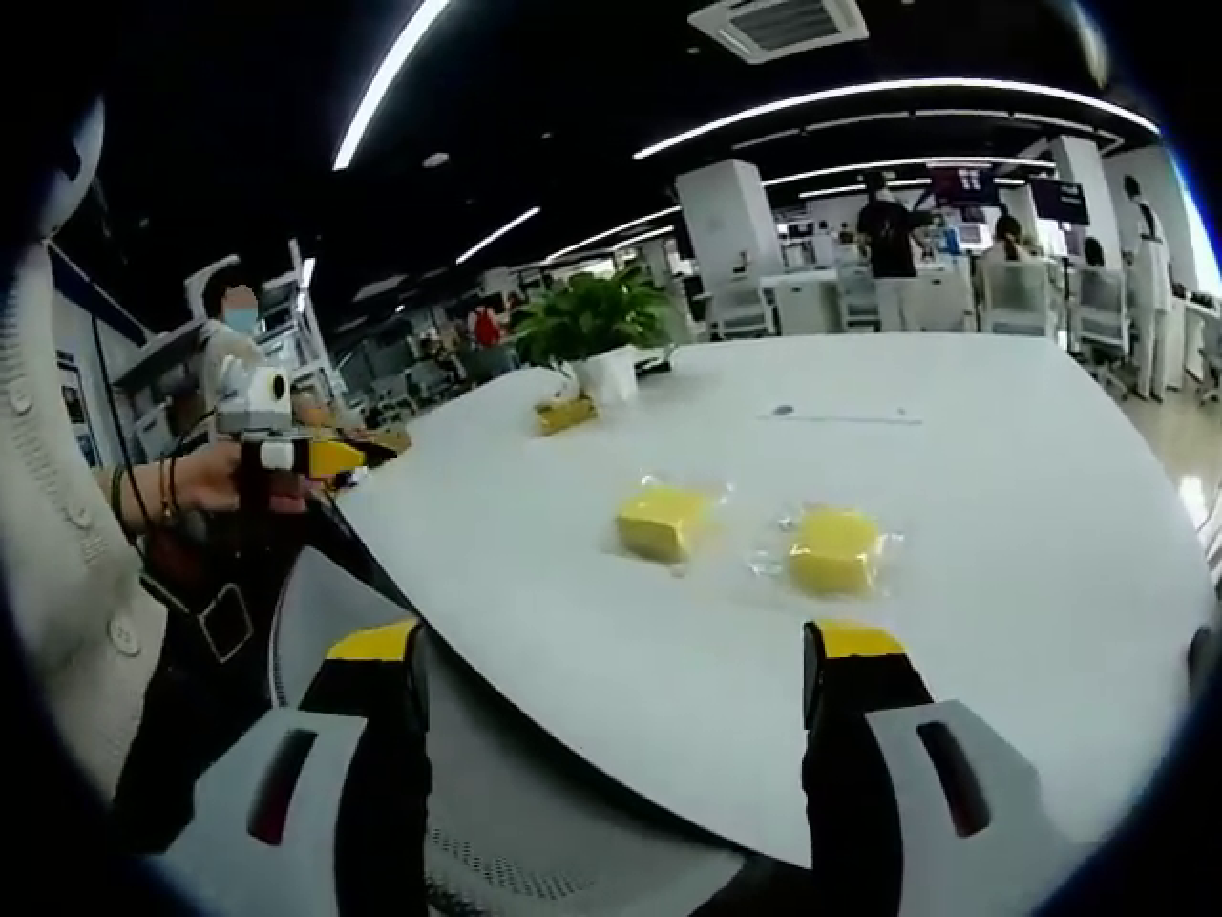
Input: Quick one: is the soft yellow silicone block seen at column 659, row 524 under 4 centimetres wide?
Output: No.
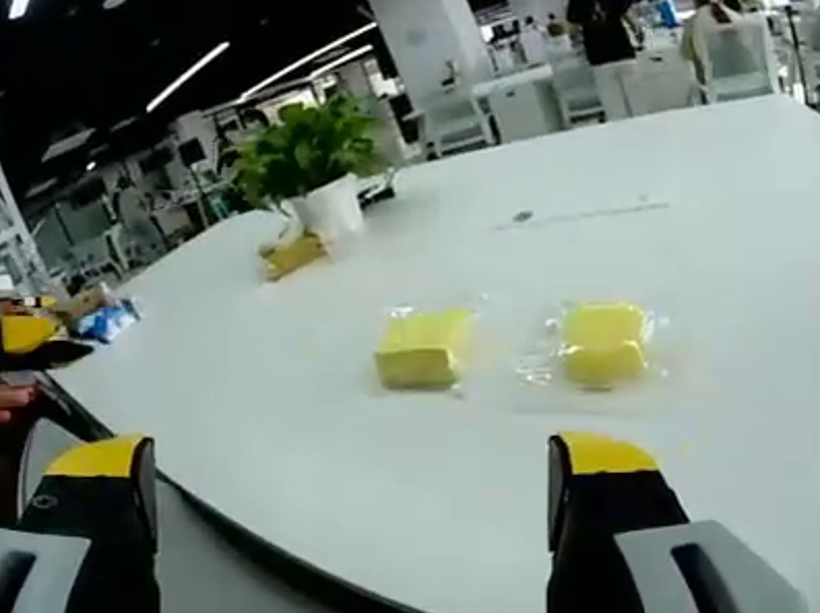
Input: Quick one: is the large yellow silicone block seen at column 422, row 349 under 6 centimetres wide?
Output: No.
